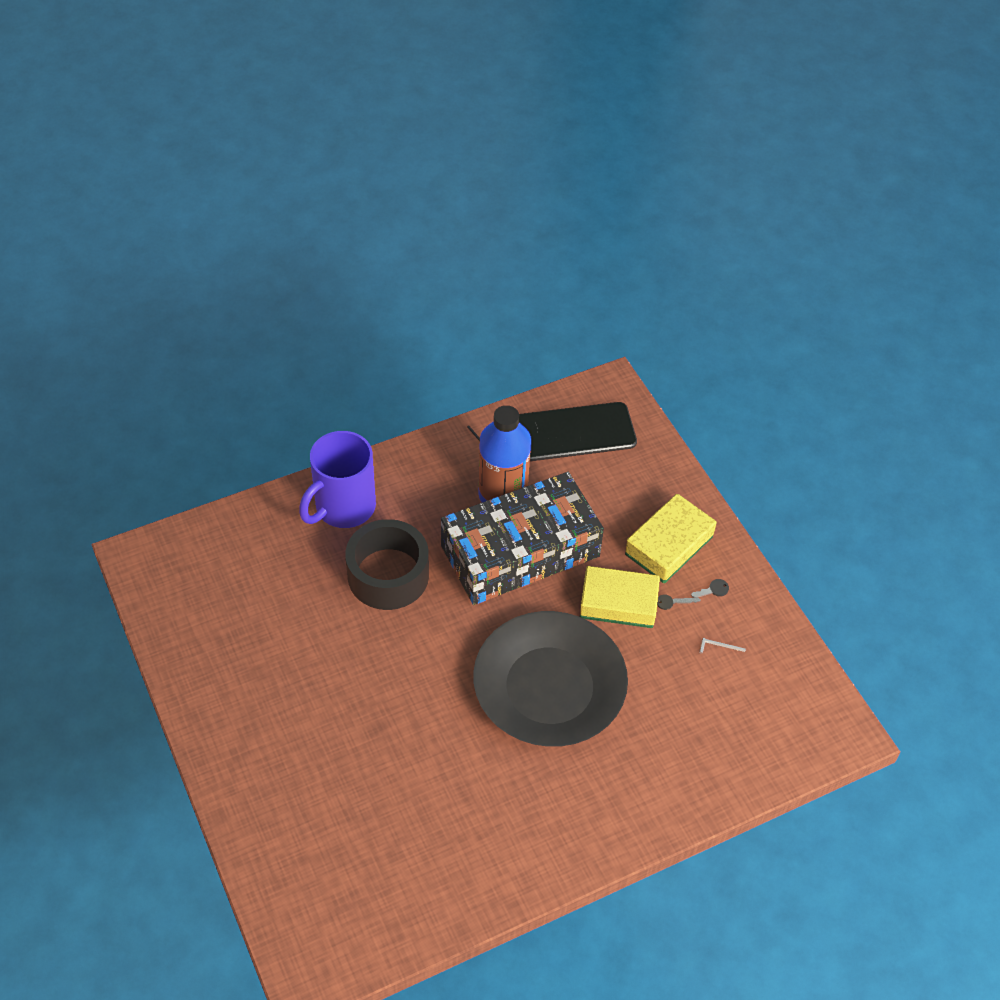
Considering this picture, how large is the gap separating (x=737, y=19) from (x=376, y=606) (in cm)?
241.5

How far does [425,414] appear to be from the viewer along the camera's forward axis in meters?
2.91

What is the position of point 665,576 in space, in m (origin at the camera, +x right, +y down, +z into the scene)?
(0.198, 0.092, 1.796)

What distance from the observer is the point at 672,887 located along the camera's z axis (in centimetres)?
235.2

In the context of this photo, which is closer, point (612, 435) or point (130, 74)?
point (612, 435)

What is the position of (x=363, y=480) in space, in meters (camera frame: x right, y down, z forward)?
(-0.163, -0.023, 1.786)

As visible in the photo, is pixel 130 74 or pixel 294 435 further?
pixel 130 74

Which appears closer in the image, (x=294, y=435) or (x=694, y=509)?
(x=694, y=509)

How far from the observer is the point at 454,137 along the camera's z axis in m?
3.39

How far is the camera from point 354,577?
1.75m

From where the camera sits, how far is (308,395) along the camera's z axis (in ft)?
9.60

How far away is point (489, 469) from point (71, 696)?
1.07 m

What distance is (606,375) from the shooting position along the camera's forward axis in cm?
200.3

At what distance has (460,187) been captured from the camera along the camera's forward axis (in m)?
3.29

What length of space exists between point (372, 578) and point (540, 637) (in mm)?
207

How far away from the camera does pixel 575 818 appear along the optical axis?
1.63 metres

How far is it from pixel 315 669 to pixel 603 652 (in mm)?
333
